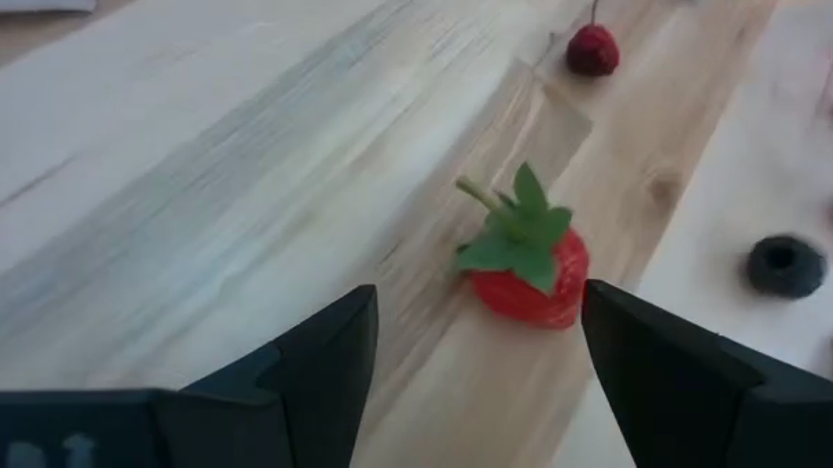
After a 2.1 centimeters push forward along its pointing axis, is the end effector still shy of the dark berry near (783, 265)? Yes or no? yes
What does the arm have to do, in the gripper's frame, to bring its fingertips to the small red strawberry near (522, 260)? 1.2 centimeters to the right, 0.7 centimeters up, 1.0 centimeters forward
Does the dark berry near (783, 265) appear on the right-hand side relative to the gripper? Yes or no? yes
